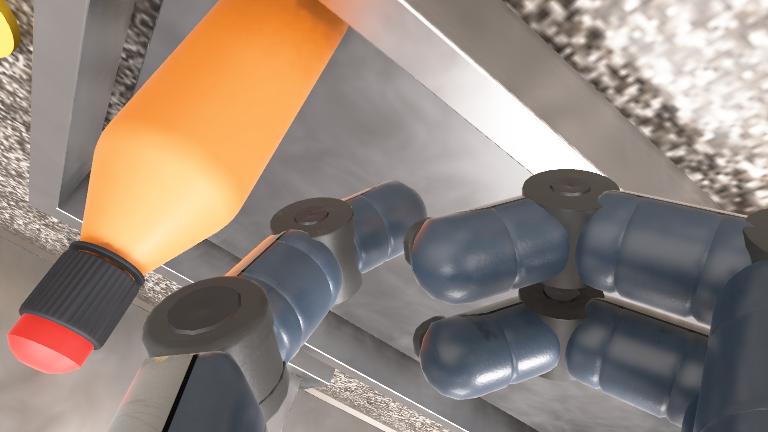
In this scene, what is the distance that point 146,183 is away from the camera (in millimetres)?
179

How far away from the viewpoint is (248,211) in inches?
19.61

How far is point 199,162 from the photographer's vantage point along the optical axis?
0.186m

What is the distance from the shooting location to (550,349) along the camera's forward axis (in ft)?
0.309

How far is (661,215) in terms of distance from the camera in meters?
0.077

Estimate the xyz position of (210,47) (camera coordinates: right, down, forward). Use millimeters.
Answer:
(-72, -70, 210)

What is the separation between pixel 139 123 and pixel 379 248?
4.71 inches

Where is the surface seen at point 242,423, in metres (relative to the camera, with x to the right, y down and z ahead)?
(-0.019, 0.028, 0.068)

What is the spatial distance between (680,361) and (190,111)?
6.85 inches

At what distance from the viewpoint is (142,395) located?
6.8 centimetres

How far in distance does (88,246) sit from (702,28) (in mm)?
287

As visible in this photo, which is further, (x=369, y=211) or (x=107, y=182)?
(x=107, y=182)

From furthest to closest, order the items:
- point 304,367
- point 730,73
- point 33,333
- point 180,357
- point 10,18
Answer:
point 304,367 → point 10,18 → point 730,73 → point 33,333 → point 180,357

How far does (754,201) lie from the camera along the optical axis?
0.322m

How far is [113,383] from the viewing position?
2.613 feet

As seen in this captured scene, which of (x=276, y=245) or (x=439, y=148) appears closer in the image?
(x=276, y=245)

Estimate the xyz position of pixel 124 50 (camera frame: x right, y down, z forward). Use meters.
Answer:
(-0.200, -0.127, 0.390)

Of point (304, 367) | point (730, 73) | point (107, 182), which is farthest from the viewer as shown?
point (304, 367)

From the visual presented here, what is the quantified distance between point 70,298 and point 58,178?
14.41 inches

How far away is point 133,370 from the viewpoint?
818 millimetres

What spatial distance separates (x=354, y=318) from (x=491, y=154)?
353mm

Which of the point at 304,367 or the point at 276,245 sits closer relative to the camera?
the point at 276,245

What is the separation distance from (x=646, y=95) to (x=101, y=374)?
2.751 ft
